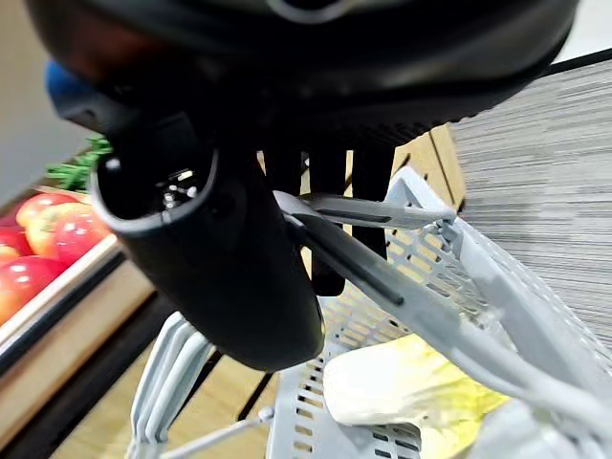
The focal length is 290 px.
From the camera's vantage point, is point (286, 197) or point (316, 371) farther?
point (316, 371)

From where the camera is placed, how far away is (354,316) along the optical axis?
0.335 metres

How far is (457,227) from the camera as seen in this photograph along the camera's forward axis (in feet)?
0.532

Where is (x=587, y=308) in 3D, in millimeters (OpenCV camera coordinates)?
(578, 144, 583)

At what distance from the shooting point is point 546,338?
0.348 feet

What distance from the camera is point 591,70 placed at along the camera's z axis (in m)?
1.111

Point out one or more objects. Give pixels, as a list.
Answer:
- pale yellow-green leafy vegetable [410, 392]

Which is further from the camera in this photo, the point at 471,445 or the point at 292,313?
the point at 471,445

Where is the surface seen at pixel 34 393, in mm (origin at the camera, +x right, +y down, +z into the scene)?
(-206, 118, 215)

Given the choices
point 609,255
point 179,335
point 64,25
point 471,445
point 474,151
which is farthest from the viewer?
point 474,151

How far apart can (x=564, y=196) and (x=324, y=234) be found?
1009mm

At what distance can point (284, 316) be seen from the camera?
69 millimetres

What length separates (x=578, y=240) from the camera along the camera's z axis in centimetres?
68.9

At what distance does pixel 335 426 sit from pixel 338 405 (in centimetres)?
2.1

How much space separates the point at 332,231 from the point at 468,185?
1135 mm

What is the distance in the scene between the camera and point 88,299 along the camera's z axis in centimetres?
24.0

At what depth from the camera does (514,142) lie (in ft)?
3.491

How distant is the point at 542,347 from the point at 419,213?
67 millimetres
